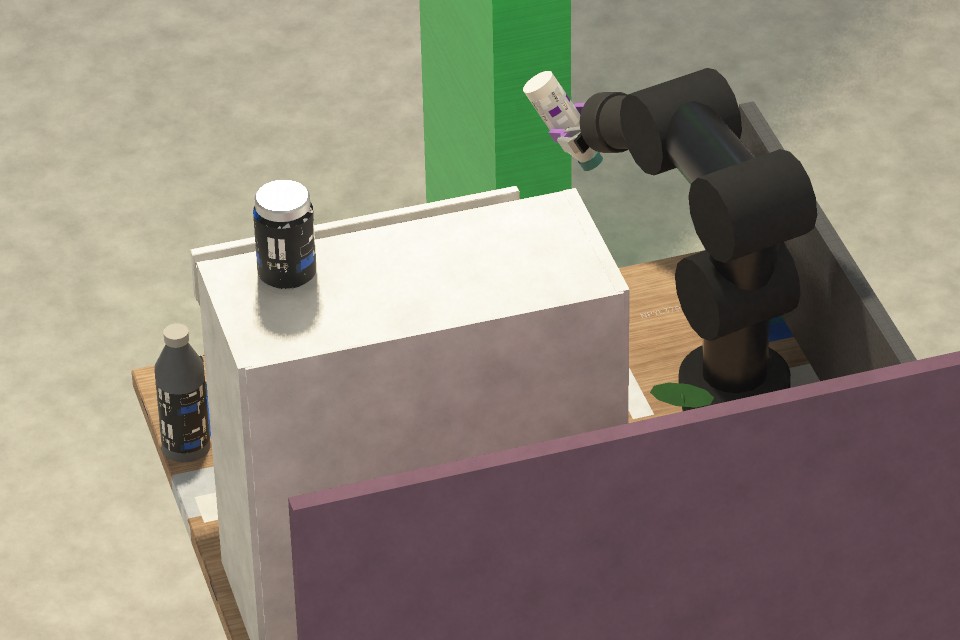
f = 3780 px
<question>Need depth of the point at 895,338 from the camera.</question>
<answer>Its depth is about 443 centimeters.</answer>
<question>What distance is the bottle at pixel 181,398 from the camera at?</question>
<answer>The camera is 454 centimeters from the bottle at pixel 181,398.</answer>
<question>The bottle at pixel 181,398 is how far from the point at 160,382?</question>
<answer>About 3 centimeters apart.</answer>
